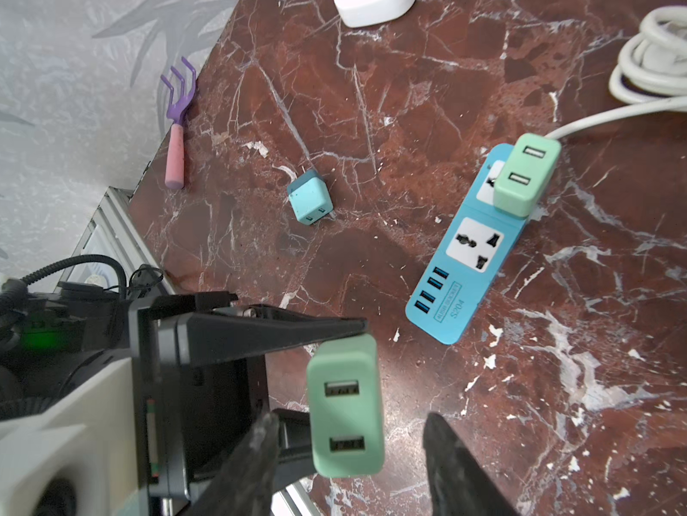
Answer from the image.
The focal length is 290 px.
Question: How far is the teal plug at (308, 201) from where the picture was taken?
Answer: About 32.6 centimetres.

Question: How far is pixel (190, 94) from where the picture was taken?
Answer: About 49.7 centimetres.

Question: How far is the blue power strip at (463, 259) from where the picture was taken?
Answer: About 24.0 centimetres.

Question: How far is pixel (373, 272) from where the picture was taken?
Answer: About 30.7 centimetres.

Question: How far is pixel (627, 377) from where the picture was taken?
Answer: About 20.6 centimetres.

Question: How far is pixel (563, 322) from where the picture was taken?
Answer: About 22.8 centimetres.

